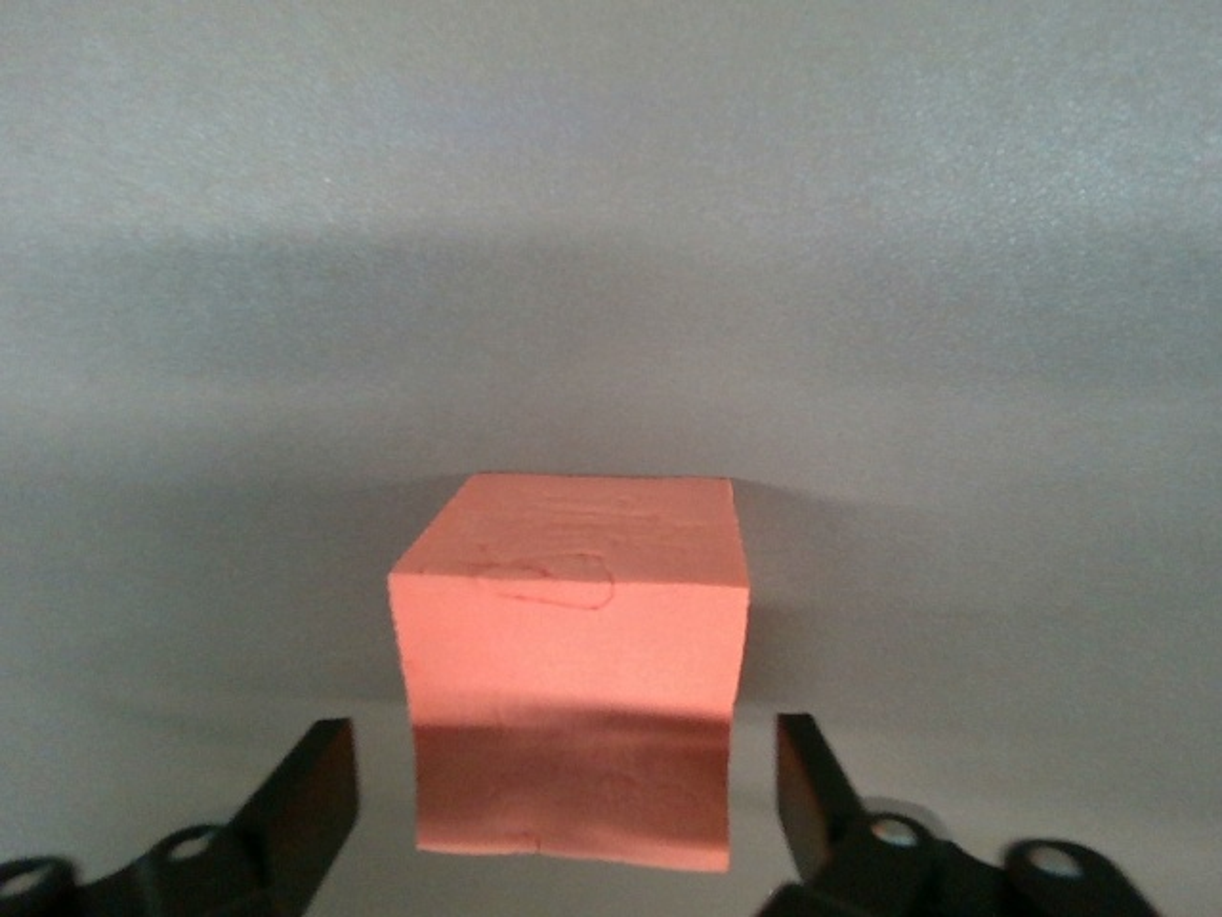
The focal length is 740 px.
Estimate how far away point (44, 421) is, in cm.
19.9
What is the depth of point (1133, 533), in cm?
17.3
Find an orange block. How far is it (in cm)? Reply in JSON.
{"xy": [569, 610], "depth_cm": 13.1}
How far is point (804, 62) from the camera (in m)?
0.15
